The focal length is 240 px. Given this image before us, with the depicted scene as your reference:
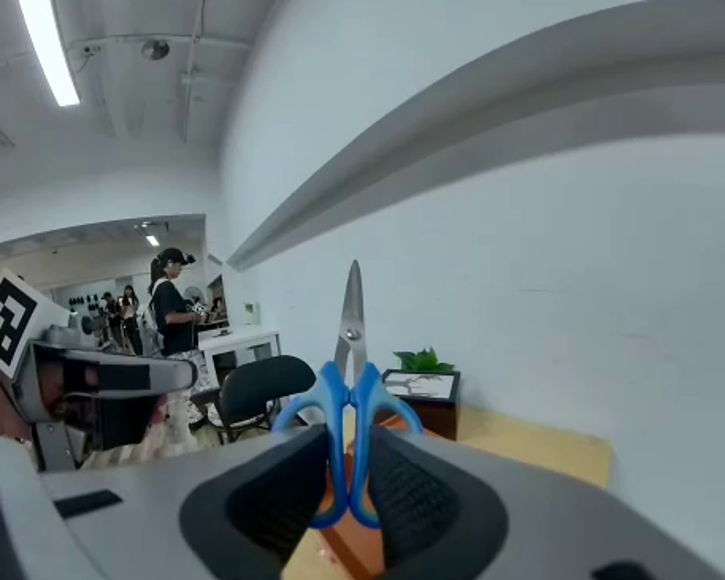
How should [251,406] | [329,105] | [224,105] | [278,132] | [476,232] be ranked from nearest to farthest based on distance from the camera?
[476,232]
[329,105]
[251,406]
[278,132]
[224,105]

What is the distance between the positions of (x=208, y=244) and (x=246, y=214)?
5.275 feet

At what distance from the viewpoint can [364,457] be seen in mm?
95

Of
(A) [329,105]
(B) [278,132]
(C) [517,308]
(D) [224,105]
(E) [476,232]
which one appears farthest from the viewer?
(D) [224,105]

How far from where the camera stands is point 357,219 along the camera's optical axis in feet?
2.998

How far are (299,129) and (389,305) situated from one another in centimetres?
79.4

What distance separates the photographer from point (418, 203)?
0.690 meters

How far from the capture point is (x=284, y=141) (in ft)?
3.225

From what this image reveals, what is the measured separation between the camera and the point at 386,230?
2.638 ft

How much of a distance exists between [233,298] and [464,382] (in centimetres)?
306.9

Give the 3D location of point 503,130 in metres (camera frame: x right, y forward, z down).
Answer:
(0.329, 0.467, -0.374)

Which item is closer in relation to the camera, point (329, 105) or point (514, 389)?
point (514, 389)

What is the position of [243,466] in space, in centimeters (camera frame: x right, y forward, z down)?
(-3.5, 5.5, 5.2)

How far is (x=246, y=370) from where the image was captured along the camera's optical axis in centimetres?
97.1

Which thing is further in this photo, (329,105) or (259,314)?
(259,314)

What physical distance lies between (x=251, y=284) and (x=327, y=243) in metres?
1.599

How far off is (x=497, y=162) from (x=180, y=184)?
3.398 metres

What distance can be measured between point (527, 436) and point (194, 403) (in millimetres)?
1492

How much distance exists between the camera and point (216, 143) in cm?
267.6

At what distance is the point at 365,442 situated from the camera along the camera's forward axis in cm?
9.8

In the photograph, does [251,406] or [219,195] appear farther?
[219,195]

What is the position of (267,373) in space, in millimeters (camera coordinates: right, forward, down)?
(-438, 1010, 382)

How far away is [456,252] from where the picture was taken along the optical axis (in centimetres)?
61.4
